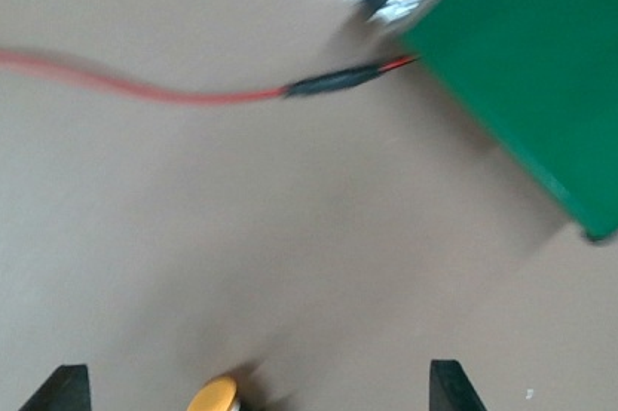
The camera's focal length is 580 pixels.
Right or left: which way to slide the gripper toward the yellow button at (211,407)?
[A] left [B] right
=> [A]
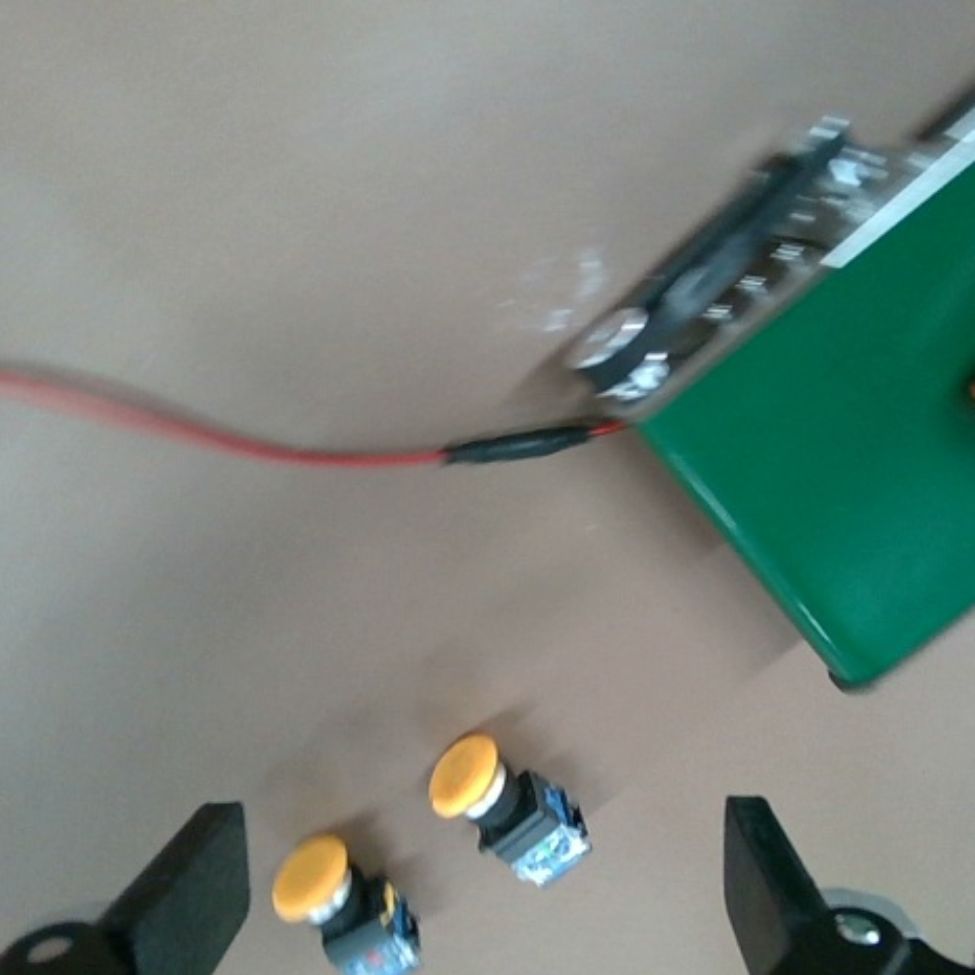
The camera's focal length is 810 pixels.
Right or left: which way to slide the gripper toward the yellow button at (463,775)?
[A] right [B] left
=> [B]
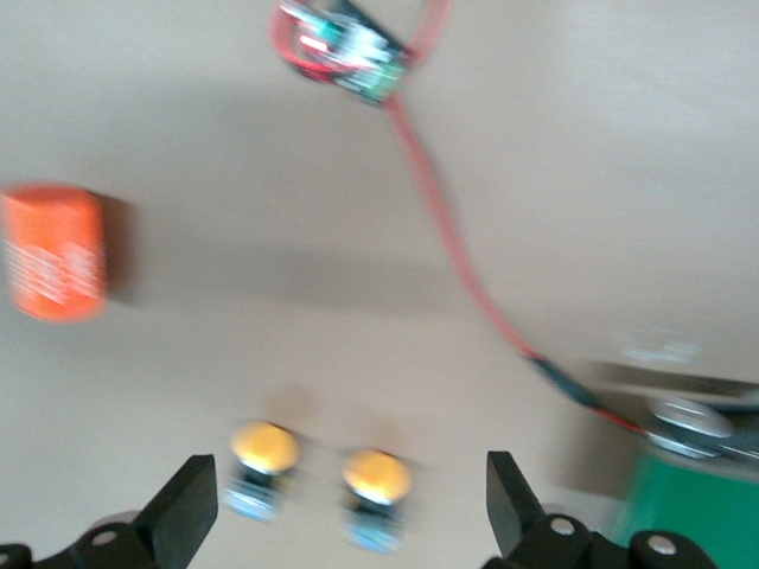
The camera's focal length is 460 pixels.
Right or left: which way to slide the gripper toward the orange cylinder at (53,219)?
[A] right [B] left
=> [B]
